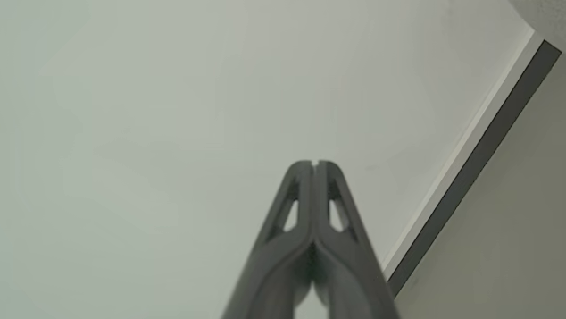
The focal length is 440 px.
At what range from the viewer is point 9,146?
703 millimetres

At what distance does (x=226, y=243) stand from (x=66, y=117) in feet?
1.12

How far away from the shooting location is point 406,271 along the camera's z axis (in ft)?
2.86

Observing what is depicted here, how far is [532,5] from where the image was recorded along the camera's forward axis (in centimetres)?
31.3

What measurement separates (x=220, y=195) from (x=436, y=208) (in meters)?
0.39

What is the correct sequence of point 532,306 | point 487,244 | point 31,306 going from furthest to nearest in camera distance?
point 31,306 > point 487,244 > point 532,306

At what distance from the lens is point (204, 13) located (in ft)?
1.98

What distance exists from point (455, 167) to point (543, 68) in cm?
21.3

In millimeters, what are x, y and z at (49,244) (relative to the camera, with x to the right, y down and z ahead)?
(-414, 150, 805)

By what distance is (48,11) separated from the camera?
597 millimetres

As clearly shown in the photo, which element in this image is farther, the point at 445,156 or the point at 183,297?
the point at 183,297

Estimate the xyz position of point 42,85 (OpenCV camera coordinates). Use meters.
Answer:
(-0.348, -0.108, 0.652)

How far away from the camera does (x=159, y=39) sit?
62.1 centimetres

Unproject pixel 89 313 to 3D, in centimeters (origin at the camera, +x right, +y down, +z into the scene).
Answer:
(-38.3, 30.5, 89.9)

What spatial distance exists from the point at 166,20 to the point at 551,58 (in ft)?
1.92

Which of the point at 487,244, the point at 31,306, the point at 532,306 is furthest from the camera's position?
the point at 31,306

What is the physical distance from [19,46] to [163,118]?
0.704ft

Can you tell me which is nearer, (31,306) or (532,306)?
(532,306)

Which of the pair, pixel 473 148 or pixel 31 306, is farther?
pixel 31 306

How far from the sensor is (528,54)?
0.64 m

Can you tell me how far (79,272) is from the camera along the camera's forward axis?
841 mm

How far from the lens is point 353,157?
0.73 meters

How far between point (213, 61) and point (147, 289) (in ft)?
1.59
